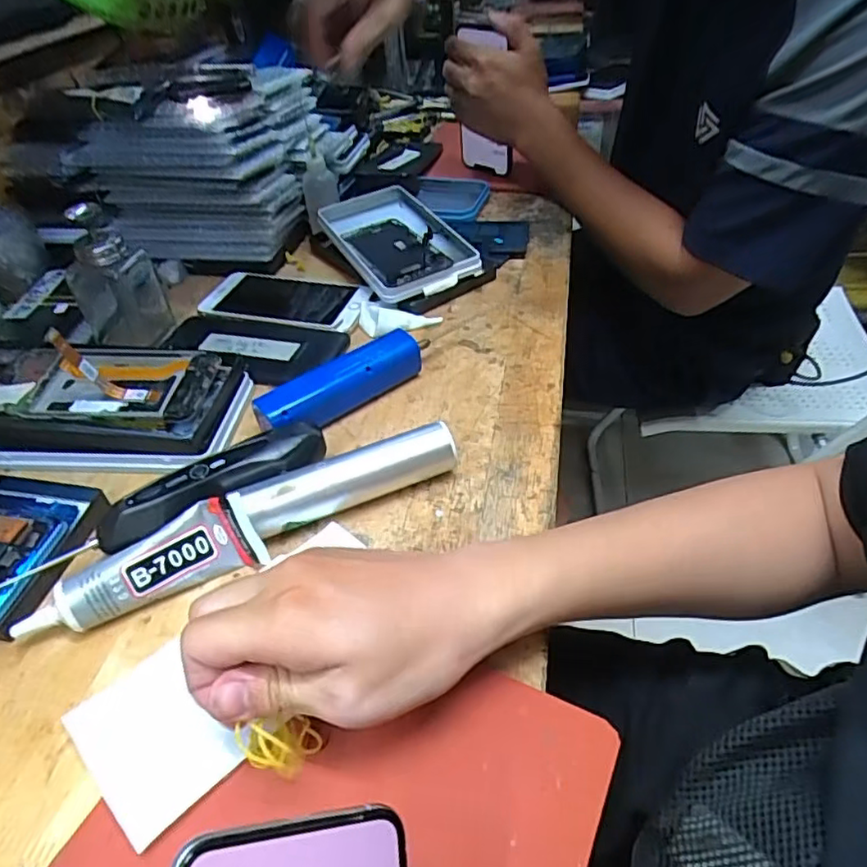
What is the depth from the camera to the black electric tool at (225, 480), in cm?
38.1
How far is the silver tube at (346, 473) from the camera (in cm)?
39.0
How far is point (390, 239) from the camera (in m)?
0.59
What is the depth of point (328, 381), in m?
0.44
